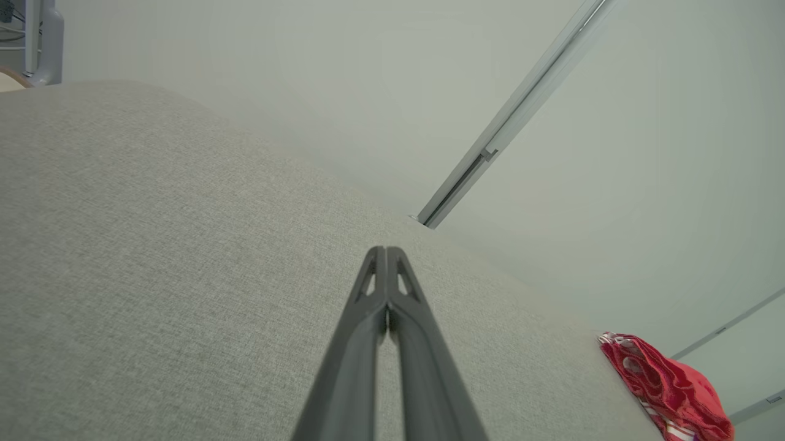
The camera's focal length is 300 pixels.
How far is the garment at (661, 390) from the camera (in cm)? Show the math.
Actual size ≈ 9.3 cm
Opposite edges: (642, 405), (693, 368)
Size in pixels = sqrt((693 - 642)^2 + (405 - 368)^2) = 63 px
Depth = focal length * actual size / size in pixels = 300 * 9.3 / 63 = 44.3 cm
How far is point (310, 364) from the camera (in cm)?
20.6
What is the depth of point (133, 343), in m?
0.161
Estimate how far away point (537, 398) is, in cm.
30.8
